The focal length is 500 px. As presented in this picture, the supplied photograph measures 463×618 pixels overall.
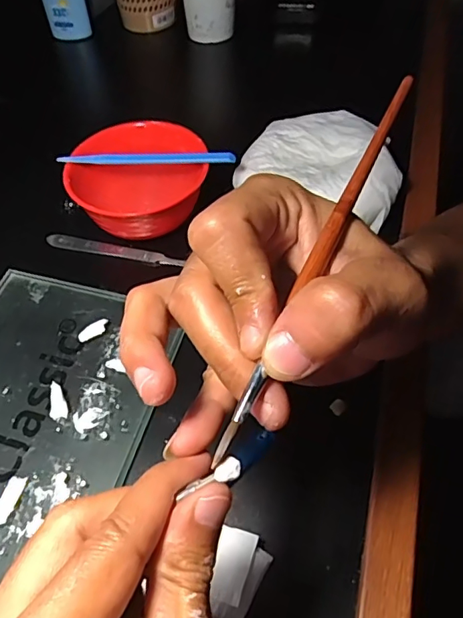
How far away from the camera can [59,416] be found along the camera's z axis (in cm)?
30.3

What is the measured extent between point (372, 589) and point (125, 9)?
2.114 feet

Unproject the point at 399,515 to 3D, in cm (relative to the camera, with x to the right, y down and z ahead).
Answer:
(8.8, 10.9, 27.6)

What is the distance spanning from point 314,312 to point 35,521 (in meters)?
0.209

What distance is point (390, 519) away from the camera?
27.5 centimetres

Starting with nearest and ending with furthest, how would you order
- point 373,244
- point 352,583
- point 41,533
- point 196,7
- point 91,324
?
point 41,533 → point 373,244 → point 352,583 → point 91,324 → point 196,7

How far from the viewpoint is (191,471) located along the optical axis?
6.58 inches

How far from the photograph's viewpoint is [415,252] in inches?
9.43

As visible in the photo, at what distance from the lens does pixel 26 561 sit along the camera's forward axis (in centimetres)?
15.0

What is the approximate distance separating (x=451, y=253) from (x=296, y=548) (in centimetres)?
17.0

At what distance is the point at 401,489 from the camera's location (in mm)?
282

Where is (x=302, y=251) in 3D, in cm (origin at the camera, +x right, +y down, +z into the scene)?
(2.6, -2.2, 19.0)

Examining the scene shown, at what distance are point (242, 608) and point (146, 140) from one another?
13.30 inches

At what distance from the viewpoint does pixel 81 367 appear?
32.7 cm

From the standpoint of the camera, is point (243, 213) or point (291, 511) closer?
point (243, 213)

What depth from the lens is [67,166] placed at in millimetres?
384

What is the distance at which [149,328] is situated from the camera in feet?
0.577

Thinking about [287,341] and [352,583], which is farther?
[352,583]

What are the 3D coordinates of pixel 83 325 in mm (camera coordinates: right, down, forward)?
(-104, 12, 345)

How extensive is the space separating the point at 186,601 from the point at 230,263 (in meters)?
0.102

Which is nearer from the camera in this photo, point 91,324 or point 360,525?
point 360,525

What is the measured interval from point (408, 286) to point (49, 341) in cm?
25.7

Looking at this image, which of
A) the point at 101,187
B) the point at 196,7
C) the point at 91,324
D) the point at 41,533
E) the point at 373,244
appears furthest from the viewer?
the point at 196,7
